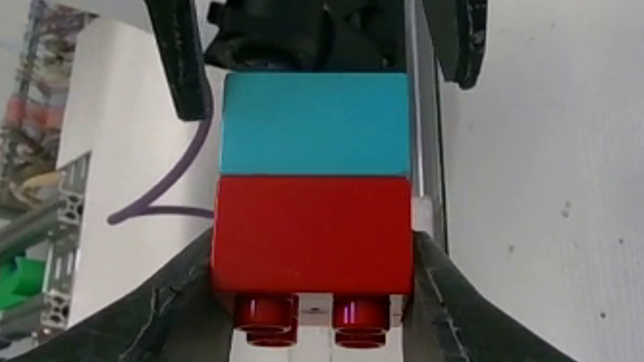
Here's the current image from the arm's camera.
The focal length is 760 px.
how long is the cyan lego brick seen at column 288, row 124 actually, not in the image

31 mm, roughly.

